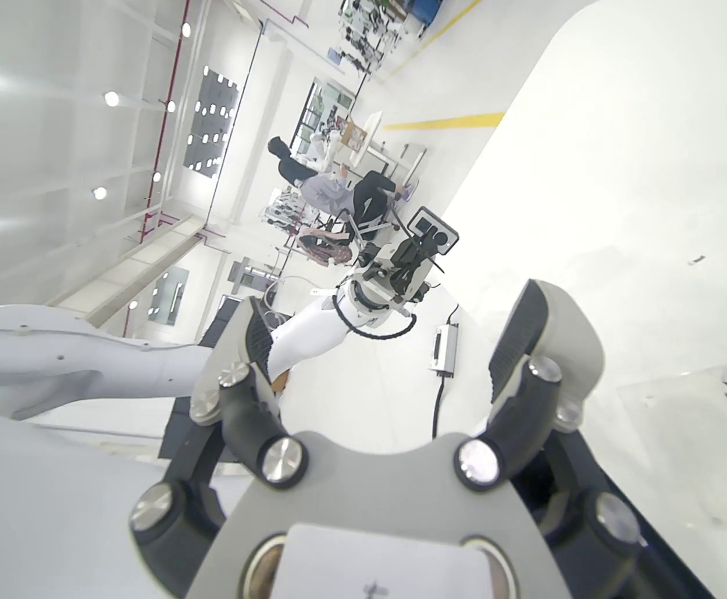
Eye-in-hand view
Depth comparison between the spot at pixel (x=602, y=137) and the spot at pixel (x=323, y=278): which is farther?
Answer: The spot at pixel (x=323, y=278)
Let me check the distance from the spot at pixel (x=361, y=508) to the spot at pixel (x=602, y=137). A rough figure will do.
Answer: Roughly 0.5 m
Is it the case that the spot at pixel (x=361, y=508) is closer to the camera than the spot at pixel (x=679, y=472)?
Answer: Yes
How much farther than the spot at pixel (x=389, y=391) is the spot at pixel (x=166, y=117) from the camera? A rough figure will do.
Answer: Roughly 3.7 m
